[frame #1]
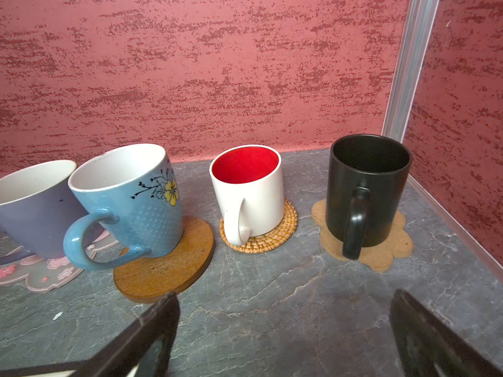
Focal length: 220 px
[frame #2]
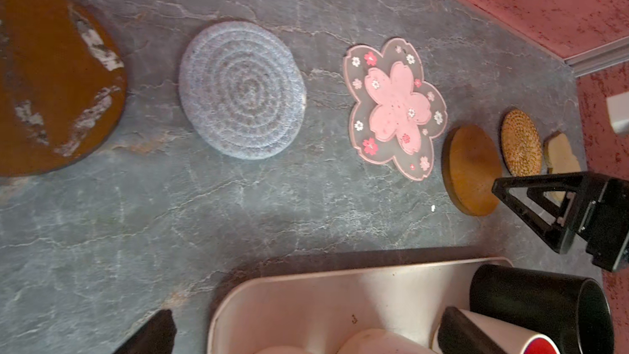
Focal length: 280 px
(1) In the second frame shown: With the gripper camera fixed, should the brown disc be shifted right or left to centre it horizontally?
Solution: right
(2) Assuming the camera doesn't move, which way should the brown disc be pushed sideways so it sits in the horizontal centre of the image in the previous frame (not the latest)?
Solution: right
